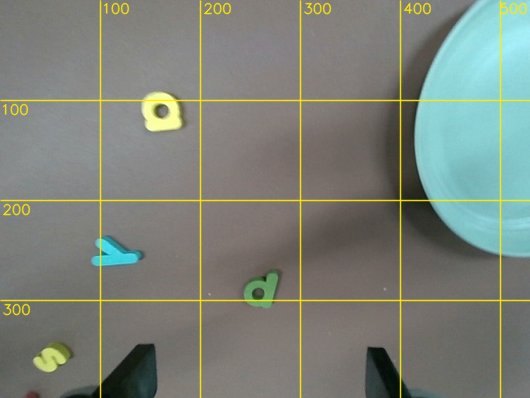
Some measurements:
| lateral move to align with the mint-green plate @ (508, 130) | right: 179 mm |
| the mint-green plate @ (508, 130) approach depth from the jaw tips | 118 mm |
